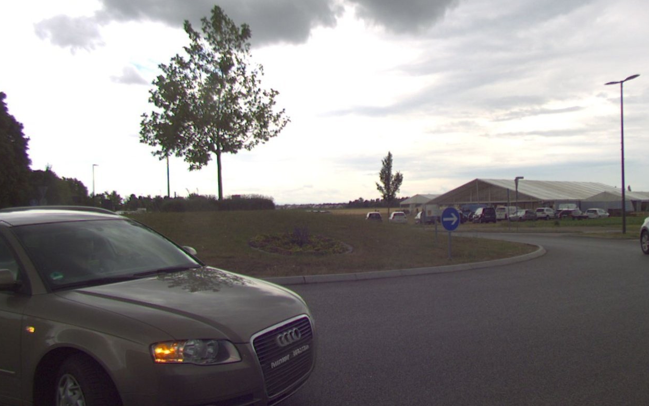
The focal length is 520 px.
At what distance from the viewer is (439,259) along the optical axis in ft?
42.2

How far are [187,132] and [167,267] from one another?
17.1 meters

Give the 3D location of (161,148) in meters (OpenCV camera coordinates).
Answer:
(-6.82, -2.23, 22.37)

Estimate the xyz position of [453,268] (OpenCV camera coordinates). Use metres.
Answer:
(2.73, 1.35, 10.86)

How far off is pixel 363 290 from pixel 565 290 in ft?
11.0

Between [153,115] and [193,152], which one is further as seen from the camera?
[153,115]

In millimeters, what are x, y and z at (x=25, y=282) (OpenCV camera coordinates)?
(-2911, 759, 5248)

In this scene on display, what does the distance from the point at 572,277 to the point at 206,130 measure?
45.5 feet

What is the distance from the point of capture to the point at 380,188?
3974cm

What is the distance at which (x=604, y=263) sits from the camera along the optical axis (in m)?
12.5

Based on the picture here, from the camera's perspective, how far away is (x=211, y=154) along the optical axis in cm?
2098

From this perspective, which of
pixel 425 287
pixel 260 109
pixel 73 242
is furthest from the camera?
pixel 260 109

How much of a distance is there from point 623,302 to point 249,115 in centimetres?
1505

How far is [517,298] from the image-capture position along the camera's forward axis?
7.81 meters

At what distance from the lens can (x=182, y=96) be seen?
19476 mm

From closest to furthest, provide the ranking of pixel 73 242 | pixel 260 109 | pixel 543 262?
pixel 73 242
pixel 543 262
pixel 260 109

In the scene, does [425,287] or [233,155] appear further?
[233,155]

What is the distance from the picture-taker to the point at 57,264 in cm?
462

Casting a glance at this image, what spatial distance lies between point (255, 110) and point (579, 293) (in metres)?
17.3

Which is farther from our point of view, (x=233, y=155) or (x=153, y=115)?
(x=233, y=155)

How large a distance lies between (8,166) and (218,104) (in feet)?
124

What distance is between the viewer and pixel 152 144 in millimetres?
20215

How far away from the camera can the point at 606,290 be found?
27.2 feet
